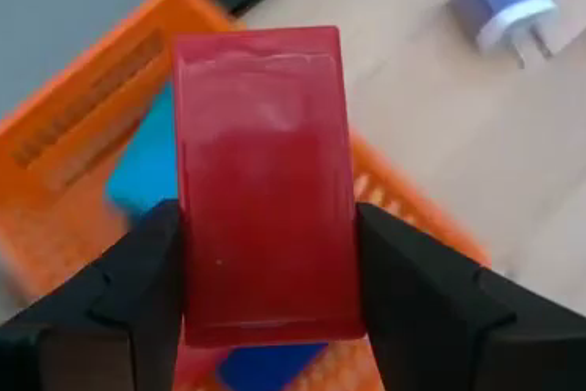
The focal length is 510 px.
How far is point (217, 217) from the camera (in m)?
0.097
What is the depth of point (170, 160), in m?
0.196
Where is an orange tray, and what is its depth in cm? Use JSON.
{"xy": [29, 178], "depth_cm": 20.6}
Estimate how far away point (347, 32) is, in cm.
24.5
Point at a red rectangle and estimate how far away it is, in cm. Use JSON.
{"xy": [258, 80], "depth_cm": 9.8}
